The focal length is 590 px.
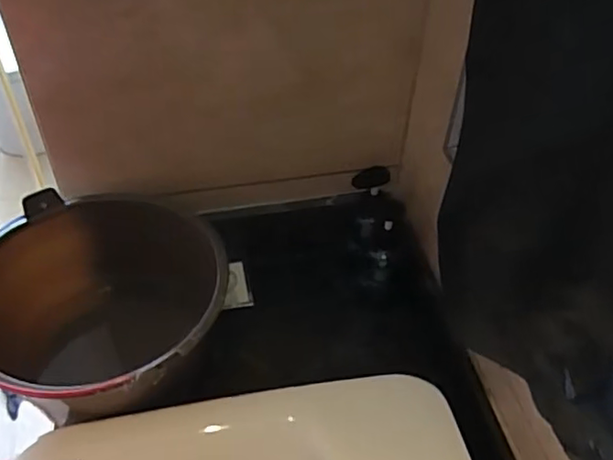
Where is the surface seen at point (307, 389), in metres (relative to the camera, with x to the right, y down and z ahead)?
(0.001, 0.167, 0.614)

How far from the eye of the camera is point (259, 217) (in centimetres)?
80.2

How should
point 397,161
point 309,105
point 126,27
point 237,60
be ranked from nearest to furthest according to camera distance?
1. point 126,27
2. point 237,60
3. point 309,105
4. point 397,161

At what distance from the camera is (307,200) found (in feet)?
2.60

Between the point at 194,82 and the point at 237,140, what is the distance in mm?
99

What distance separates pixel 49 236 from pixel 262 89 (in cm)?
29.2

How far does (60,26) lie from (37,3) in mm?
28

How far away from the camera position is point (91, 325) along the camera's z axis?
0.79 m

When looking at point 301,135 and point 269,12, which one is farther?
point 301,135

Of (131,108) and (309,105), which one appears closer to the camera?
(131,108)

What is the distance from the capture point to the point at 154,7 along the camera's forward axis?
22.26 inches

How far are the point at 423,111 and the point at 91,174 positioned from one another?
41.7 centimetres

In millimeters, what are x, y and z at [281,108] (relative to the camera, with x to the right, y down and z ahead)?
(-30, -147, 708)

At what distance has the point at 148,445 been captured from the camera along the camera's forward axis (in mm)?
576

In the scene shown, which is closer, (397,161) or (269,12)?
(269,12)

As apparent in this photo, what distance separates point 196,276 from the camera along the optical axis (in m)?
0.71

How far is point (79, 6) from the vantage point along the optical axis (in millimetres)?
555

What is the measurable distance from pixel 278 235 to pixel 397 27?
0.32 m

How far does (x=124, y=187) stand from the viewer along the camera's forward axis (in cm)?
71.6

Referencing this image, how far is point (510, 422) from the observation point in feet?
1.92

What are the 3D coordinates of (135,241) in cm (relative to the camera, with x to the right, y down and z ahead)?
(-20.6, 1.4, 70.8)

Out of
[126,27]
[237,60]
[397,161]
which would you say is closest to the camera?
[126,27]

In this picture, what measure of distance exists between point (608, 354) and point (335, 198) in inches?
18.51
